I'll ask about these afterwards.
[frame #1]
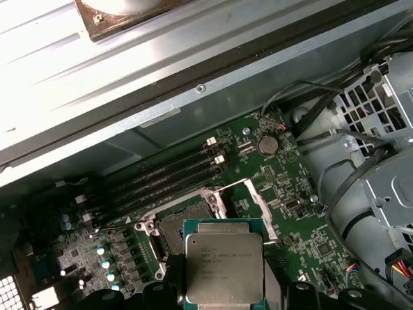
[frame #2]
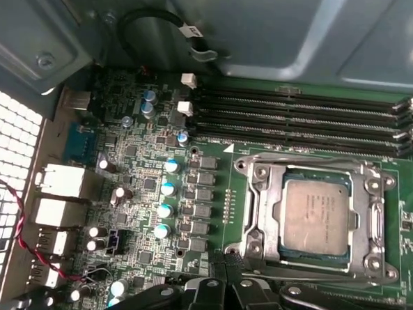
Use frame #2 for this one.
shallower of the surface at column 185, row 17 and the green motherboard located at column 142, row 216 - The surface at column 185, row 17
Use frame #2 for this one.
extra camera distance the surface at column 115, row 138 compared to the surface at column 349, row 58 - 28 mm
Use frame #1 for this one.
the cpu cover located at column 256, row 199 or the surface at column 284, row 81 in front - The surface at column 284, row 81
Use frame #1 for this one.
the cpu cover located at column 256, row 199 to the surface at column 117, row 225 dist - 151 mm
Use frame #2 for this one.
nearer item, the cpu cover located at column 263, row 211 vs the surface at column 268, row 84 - The cpu cover located at column 263, row 211
